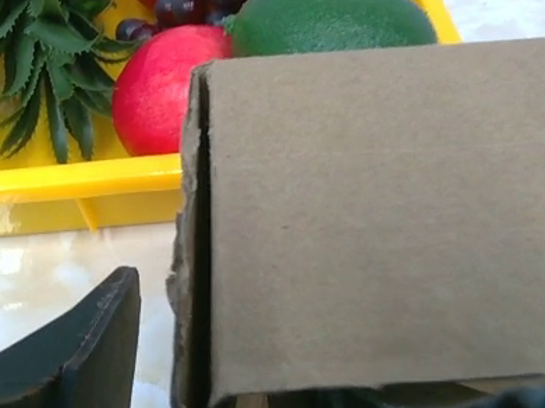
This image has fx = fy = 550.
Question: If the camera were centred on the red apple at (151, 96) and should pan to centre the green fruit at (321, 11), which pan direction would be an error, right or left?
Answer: left

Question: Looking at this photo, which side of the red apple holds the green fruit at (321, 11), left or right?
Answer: right

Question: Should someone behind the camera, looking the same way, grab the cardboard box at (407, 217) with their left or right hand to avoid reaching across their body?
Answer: right

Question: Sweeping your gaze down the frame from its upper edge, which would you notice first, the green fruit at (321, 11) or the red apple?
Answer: the green fruit

